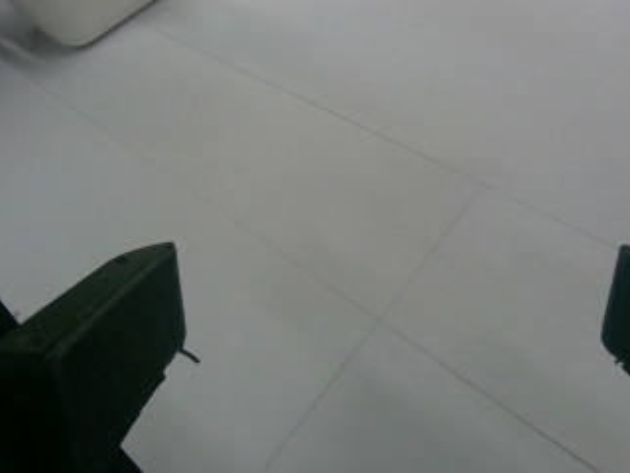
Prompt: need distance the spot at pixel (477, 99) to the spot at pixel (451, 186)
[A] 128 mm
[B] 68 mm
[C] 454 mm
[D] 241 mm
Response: B

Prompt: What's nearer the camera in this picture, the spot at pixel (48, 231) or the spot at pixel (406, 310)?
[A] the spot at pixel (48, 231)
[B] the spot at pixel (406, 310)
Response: B

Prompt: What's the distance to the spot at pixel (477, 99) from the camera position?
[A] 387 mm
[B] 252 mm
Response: B

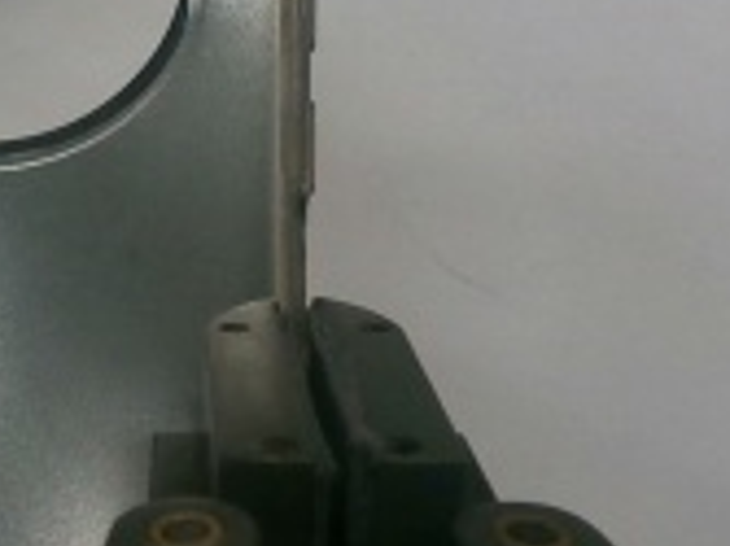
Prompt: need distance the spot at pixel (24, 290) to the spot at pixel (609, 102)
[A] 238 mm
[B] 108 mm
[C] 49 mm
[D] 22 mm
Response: A

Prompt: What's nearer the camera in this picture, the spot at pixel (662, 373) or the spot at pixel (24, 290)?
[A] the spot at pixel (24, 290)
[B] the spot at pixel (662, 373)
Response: A

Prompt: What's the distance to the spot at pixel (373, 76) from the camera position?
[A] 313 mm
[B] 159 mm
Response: A

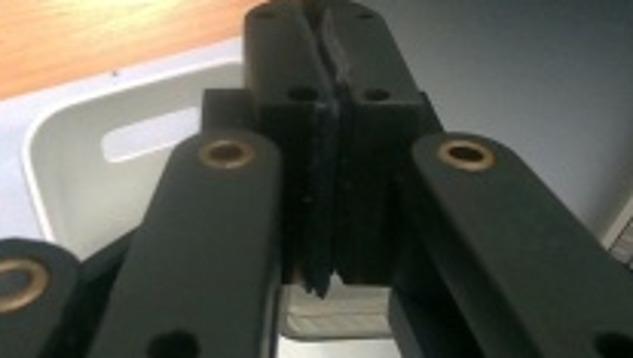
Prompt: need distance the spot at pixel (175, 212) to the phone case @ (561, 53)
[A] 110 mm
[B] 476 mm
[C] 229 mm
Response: A

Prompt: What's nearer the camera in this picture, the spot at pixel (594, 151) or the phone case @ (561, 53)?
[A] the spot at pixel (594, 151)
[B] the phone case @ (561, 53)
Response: B

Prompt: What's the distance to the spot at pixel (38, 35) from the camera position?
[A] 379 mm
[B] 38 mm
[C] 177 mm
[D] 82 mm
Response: A

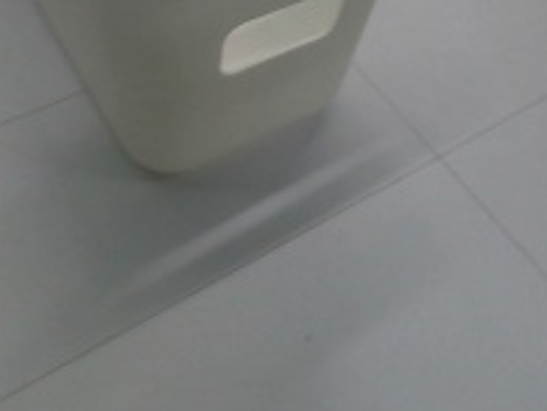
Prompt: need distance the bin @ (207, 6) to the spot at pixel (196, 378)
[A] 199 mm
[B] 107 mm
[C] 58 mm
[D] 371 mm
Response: B

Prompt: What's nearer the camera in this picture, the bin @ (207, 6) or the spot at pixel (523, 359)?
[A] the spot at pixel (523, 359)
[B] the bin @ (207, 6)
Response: B

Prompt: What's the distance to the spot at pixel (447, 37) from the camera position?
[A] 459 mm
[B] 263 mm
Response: B

